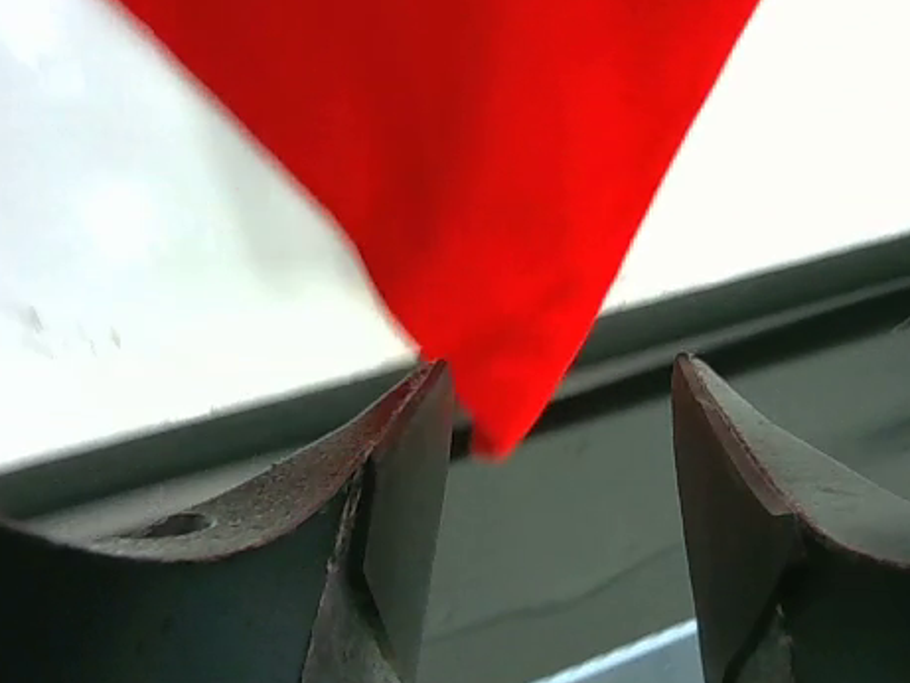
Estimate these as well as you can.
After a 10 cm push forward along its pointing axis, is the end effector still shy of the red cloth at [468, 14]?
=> nope
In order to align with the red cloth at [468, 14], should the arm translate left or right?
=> left
